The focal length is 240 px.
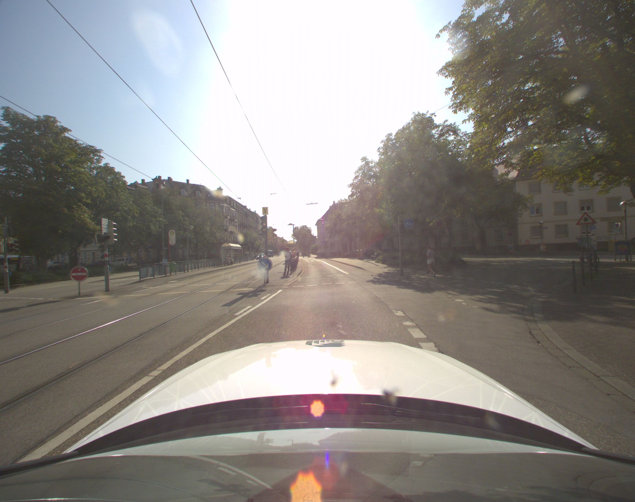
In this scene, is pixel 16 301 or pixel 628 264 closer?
pixel 16 301

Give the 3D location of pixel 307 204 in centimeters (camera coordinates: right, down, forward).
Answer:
(-205, -630, 3386)

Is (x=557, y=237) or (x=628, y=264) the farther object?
(x=557, y=237)

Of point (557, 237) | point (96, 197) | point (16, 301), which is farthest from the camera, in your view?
point (557, 237)

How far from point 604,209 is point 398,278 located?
37296 mm

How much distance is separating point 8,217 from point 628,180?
38752 millimetres

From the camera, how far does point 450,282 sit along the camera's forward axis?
392 inches

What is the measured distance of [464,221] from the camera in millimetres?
43626

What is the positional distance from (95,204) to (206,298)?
954 inches

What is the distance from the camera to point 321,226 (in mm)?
67532

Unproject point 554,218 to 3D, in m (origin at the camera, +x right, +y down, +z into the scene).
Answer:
(31.33, -4.14, 32.06)

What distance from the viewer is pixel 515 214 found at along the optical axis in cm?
3142

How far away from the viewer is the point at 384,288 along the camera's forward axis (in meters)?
9.36

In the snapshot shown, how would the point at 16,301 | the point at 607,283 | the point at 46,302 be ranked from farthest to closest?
the point at 16,301
the point at 46,302
the point at 607,283

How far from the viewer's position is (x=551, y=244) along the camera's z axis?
105 ft

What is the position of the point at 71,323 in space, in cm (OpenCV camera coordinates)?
(-601, 174, 570)

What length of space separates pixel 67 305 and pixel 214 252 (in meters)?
56.8

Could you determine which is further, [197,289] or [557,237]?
[557,237]

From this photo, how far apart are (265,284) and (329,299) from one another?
14.7ft

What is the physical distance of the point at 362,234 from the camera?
122 ft

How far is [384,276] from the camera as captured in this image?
47.4 ft

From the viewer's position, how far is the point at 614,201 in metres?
30.5

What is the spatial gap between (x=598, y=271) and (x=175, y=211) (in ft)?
139
